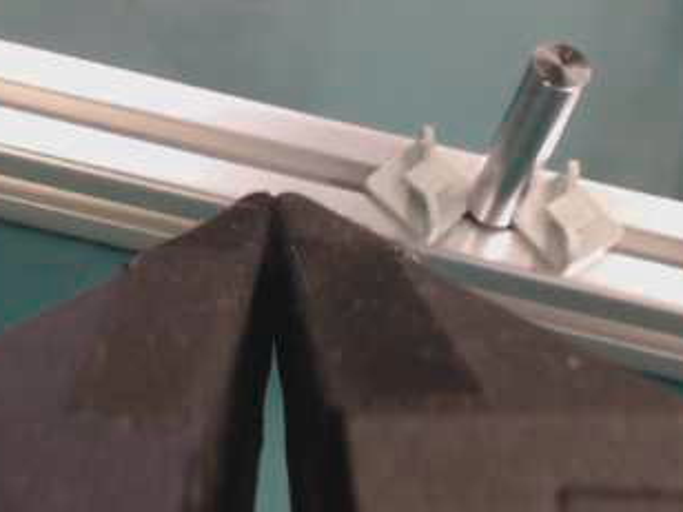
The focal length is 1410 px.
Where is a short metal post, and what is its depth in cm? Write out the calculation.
Location: (555, 76)
Edge pixels: (501, 122), (553, 148)
Size in pixels = √((553 - 501)² + (148 - 122)²) = 58 px
Physical size ≈ 1.2 cm
Distance from the camera = focal length × physical size / size in pixels = 1410 × 1.2 / 58 = 29.2 cm
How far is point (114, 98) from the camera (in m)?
0.329
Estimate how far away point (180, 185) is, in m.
0.320
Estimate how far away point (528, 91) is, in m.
0.284
